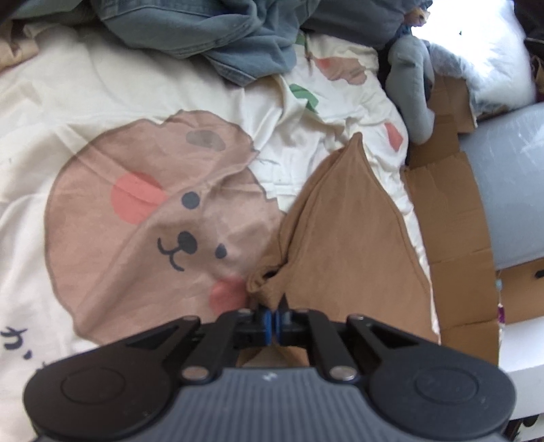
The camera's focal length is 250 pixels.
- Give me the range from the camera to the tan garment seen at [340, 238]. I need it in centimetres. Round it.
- Estimated at 25 centimetres.
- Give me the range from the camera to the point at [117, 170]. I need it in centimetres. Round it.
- Estimated at 13 centimetres.
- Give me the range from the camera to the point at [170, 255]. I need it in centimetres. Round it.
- Estimated at 14 centimetres.
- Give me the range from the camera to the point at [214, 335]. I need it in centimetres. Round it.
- Estimated at 8 centimetres.
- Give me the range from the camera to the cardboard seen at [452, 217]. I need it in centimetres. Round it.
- Estimated at 60 centimetres.
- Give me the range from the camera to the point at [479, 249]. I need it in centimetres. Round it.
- Estimated at 54 centimetres.
